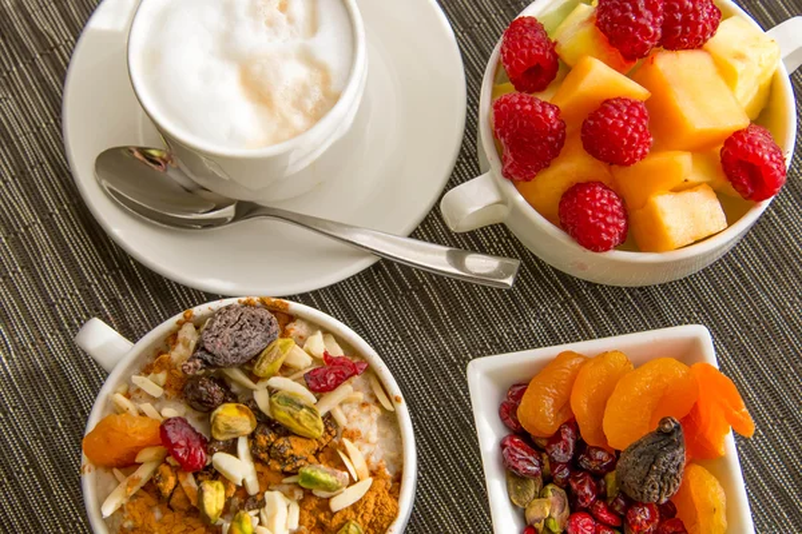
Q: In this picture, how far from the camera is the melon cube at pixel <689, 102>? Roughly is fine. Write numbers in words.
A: forty-three centimetres
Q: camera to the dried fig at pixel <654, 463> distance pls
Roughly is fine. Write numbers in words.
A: forty-two centimetres
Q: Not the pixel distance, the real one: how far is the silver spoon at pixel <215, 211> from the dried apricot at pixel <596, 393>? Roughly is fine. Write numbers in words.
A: fourteen centimetres
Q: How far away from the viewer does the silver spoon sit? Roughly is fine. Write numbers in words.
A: forty-eight centimetres
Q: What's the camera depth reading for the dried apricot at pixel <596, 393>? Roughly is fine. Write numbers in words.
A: forty-four centimetres
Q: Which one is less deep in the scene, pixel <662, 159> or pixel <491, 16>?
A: pixel <662, 159>
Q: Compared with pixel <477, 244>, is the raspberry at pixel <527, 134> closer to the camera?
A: yep
